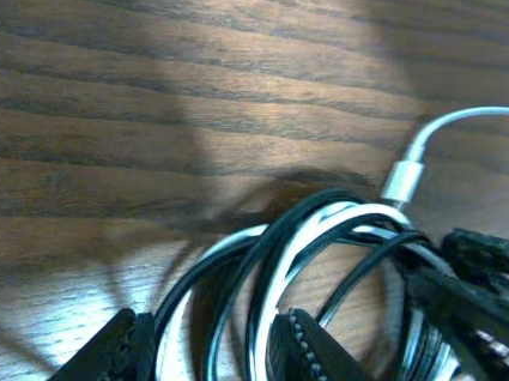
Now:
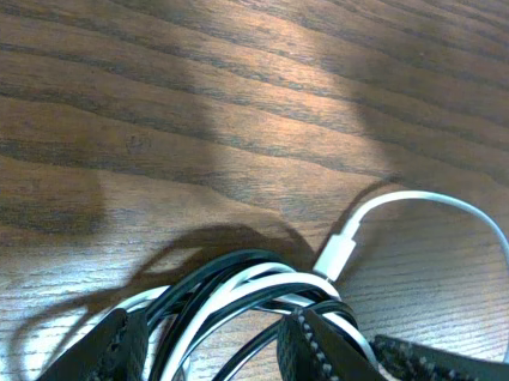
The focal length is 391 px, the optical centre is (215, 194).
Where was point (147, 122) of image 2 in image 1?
[63, 158]
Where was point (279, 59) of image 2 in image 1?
[210, 69]
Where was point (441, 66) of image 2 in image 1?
[403, 52]
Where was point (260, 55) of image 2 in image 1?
[187, 68]
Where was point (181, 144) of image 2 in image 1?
[106, 177]
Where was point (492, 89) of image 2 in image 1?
[467, 69]
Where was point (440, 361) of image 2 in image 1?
moved
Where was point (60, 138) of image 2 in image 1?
out of view
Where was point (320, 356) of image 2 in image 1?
on the gripper
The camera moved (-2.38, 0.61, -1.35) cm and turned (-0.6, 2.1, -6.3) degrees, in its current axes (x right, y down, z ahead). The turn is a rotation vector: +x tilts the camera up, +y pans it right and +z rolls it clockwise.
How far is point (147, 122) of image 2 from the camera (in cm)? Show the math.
Match in image 1: (63, 158)
Lens distortion: small
With the camera's turn undone = (63, 158) rotated by (0.6, -2.1, 6.3) degrees = (51, 136)
Disparity in x = 51 - 147 = -96 px
Pixels from centre = 51 - 215 = -164 px
Depth = (focal length * move right - pixels from centre * move ahead) / disparity = (391 * (-2.38) - (-164) * (-1.35)) / (-96) = (-930.58 - 221.4) / (-96) = -1151.98 / (-96) = 12.0 cm
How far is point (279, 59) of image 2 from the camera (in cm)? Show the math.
Match in image 1: (210, 69)
Lens distortion: small
With the camera's turn undone = (210, 69) rotated by (0.6, -2.1, 6.3) degrees = (210, 64)
Disparity in x = 210 - 279 = -69 px
Pixels from centre = 210 - 215 = -5 px
Depth = (focal length * move right - pixels from centre * move ahead) / disparity = (391 * (-2.38) - (-5) * (-1.35)) / (-69) = (-930.58 - 6.75) / (-69) = -937.33 / (-69) = 13.6 cm
